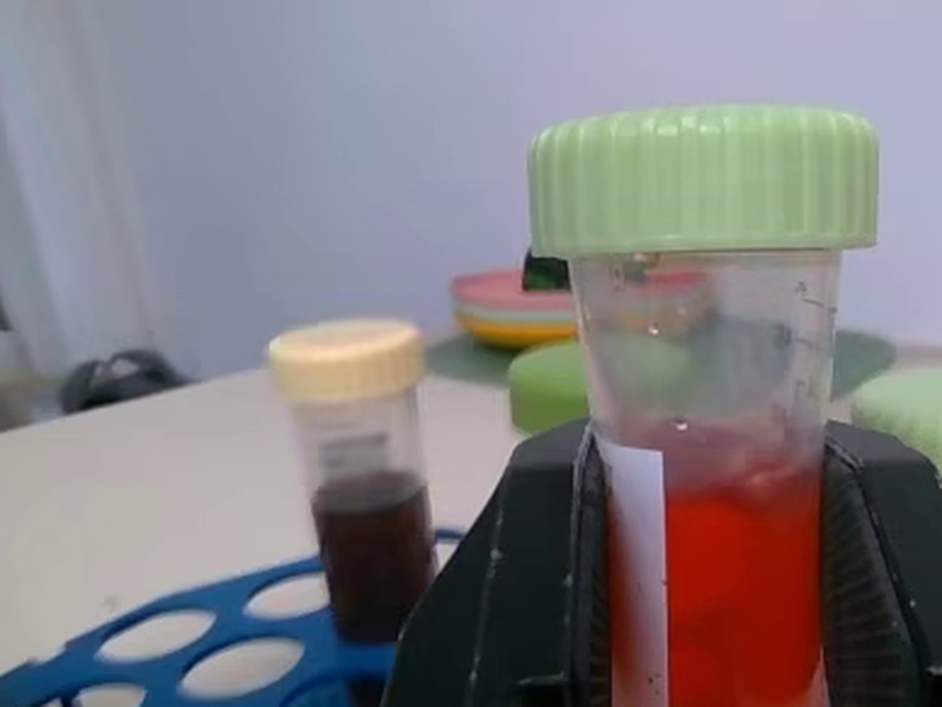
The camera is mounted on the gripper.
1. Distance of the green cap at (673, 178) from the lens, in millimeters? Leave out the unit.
76
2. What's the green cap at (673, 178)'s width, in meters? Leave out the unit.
0.011
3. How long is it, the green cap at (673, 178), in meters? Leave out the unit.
0.030
